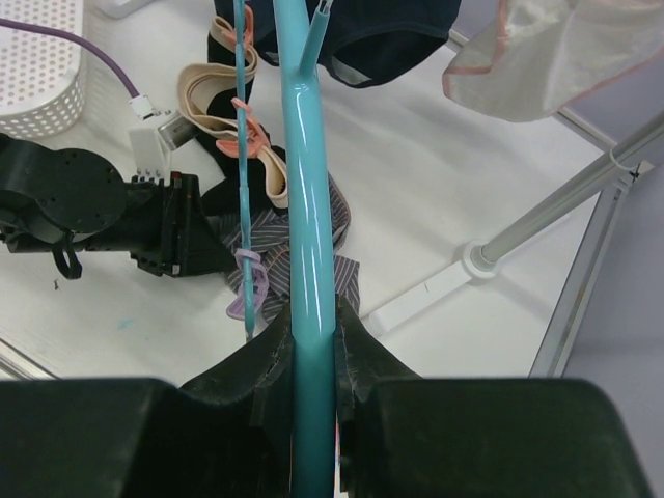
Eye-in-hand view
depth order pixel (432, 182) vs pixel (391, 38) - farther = pixel (432, 182)
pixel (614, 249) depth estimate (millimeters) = 633
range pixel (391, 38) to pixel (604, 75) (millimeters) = 217
